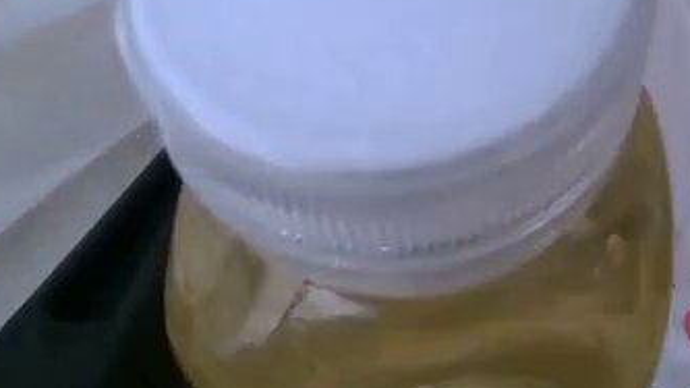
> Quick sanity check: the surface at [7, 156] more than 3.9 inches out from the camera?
yes
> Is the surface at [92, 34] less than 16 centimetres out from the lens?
no
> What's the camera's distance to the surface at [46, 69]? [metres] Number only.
0.239
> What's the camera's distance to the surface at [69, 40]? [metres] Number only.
0.240
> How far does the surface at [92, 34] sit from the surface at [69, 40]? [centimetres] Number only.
0.7
